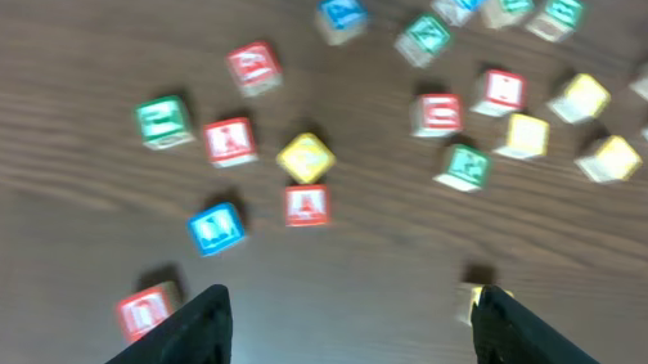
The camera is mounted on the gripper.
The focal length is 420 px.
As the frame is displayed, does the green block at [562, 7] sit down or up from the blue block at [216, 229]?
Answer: up
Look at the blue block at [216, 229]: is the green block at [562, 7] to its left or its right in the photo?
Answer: right
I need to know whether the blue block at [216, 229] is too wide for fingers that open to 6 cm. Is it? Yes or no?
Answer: no
